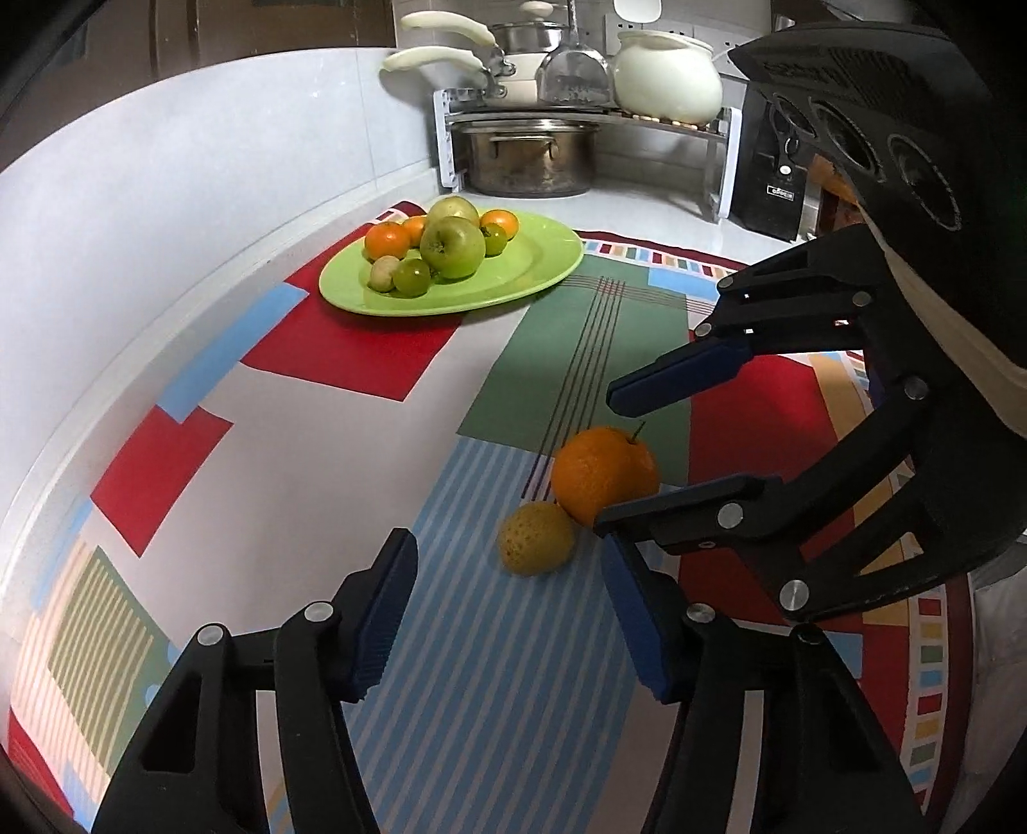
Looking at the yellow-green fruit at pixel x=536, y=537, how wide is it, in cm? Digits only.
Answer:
2.7
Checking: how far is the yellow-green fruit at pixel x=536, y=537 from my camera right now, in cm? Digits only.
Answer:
12.8
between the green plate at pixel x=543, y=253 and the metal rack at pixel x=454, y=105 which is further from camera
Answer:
metal rack
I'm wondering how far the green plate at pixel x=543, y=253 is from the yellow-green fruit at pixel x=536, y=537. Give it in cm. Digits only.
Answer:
25.5
